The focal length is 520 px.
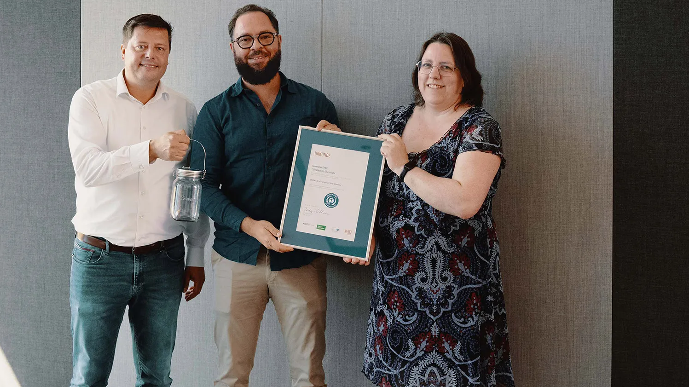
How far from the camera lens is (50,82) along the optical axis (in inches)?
107

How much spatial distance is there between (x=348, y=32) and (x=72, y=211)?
66.7 inches

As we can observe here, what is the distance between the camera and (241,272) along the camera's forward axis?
2.10 metres

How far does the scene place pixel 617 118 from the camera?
7.24 feet

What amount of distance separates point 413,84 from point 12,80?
2162mm

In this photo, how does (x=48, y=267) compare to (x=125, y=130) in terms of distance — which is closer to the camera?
(x=125, y=130)

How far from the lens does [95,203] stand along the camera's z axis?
204cm

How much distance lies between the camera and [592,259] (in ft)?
7.37

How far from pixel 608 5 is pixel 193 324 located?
2.38 meters

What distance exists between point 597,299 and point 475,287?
2.53 ft

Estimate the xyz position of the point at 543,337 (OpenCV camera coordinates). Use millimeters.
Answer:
(859, 619, 2285)

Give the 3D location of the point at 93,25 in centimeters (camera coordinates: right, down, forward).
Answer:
(-129, -86, 264)

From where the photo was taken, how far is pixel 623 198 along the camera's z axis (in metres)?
2.22

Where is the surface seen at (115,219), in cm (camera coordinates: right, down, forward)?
(-89, 10, 202)

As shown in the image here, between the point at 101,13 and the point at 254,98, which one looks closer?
the point at 254,98

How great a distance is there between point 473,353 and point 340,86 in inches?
50.8

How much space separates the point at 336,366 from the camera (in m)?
2.46

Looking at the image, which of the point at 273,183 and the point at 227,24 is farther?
the point at 227,24

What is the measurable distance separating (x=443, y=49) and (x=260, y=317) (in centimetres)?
129

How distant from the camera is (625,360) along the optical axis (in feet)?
7.35

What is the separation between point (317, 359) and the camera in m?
2.12
